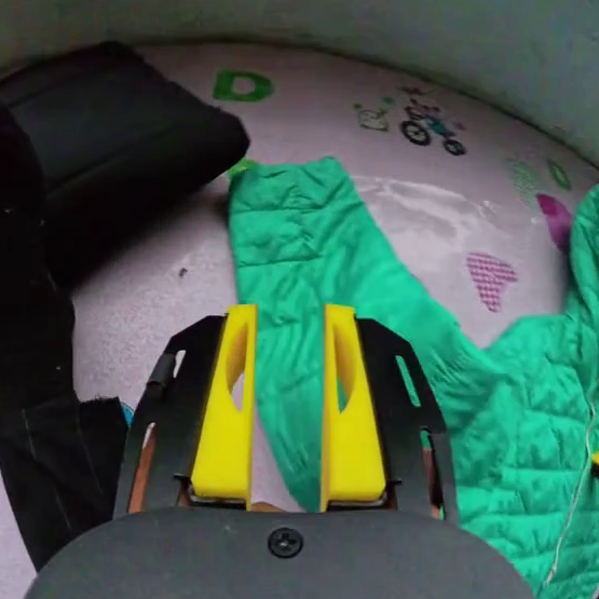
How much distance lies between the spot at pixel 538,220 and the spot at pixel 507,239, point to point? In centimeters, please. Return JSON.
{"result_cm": 11.6}
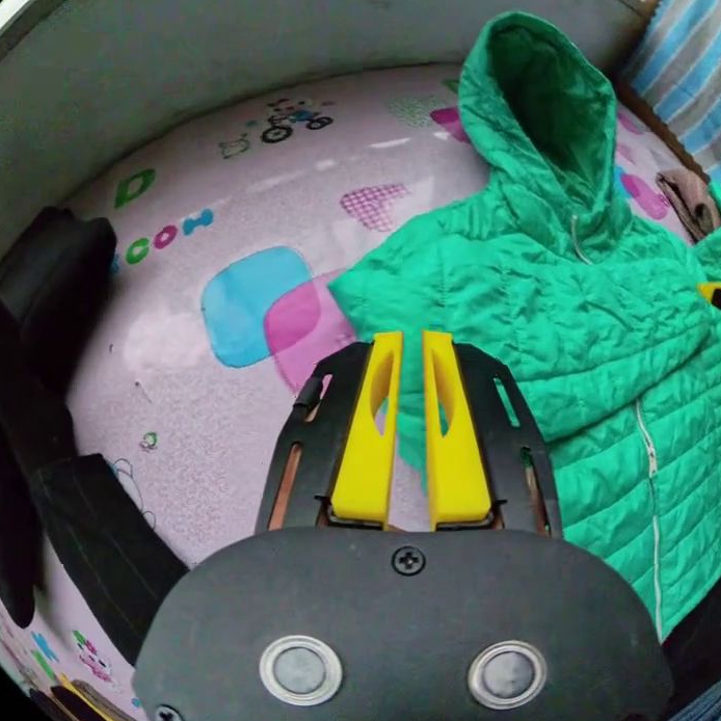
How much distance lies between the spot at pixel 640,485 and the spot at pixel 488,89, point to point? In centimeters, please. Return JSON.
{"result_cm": 48.3}
